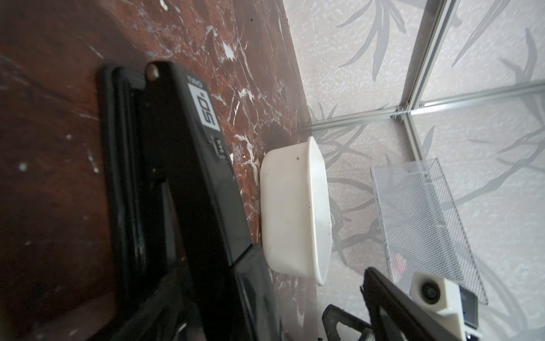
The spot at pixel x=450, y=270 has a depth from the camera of 513 millimeters.
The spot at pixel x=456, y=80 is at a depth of 661 millimeters.
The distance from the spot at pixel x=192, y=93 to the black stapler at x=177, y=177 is 35 millimeters.
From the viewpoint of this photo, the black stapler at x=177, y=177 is 78 millimeters away.
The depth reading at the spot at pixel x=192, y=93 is 83 millimeters.
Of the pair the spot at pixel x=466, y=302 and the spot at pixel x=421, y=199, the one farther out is the spot at pixel x=421, y=199.
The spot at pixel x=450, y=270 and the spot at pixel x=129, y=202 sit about 731 millimeters from each other.
